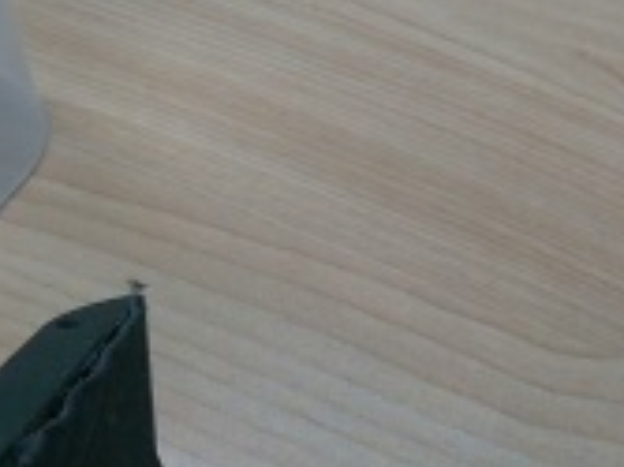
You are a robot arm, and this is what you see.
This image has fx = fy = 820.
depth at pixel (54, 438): 7.0 centimeters
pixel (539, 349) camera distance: 17.6 centimeters
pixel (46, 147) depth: 21.5 centimeters
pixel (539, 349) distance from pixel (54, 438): 12.9 centimeters
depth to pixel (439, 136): 21.6 centimeters
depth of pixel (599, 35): 24.0 centimeters
